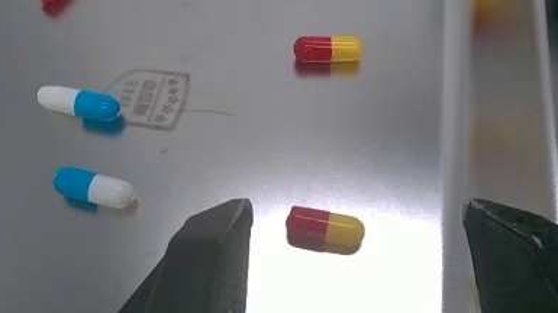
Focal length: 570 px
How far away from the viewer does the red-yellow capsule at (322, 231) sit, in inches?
5.2 inches
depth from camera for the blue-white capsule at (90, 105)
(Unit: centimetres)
15.0 centimetres
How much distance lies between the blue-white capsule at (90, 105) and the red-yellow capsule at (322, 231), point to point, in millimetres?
71 millimetres
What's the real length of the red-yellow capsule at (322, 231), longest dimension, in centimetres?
1.8 centimetres
